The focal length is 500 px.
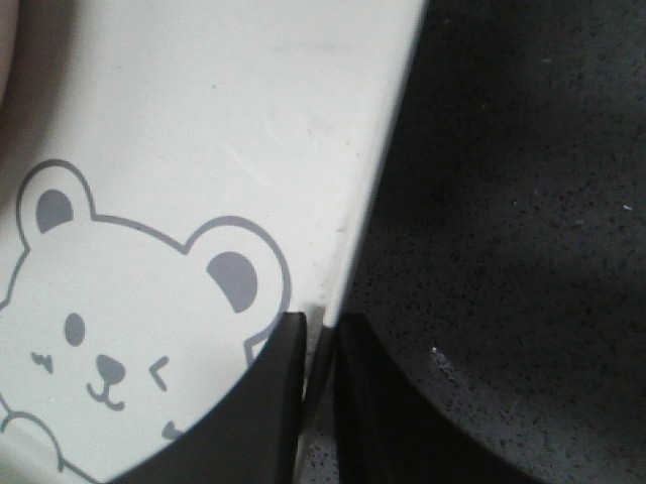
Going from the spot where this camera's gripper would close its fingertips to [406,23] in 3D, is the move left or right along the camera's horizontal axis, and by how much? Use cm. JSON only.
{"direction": "right", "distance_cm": 2.2}

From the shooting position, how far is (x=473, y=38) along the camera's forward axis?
0.696 ft

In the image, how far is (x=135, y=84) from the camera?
16.0 cm

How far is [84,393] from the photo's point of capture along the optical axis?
17.3cm

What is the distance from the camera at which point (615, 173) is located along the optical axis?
0.190m

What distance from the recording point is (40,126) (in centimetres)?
17.6

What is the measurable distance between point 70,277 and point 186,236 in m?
0.050

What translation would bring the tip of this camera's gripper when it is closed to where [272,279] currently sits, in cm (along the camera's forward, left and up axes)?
(2.5, 1.5, 1.4)

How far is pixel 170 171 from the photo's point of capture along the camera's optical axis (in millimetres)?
159

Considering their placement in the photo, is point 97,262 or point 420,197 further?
point 420,197

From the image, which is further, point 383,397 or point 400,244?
point 400,244

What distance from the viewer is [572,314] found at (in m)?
0.192

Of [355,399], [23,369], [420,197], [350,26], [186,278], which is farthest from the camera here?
[420,197]

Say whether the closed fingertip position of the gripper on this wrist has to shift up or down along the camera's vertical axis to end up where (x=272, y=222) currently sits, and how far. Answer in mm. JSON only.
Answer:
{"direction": "up", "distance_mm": 31}

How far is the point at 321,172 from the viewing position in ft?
0.461

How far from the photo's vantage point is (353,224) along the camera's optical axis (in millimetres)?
137

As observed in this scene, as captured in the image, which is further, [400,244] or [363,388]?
[400,244]

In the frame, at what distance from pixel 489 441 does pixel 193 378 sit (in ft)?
0.403

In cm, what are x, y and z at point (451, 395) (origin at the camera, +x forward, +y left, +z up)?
(20.8, -5.3, -7.1)

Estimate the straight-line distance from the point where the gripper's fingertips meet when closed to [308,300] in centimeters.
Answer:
2.1

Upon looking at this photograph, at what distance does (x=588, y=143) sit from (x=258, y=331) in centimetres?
14.5

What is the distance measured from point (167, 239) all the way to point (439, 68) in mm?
137

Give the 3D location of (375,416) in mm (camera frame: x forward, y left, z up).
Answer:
(74, -8, -28)

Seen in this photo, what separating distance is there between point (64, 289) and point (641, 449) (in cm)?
21.4

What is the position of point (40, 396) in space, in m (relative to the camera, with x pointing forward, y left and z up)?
(0.180, 0.101, -0.062)

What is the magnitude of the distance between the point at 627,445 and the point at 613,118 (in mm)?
121

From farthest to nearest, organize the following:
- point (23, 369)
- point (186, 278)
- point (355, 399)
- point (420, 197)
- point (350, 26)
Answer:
point (420, 197)
point (23, 369)
point (186, 278)
point (350, 26)
point (355, 399)
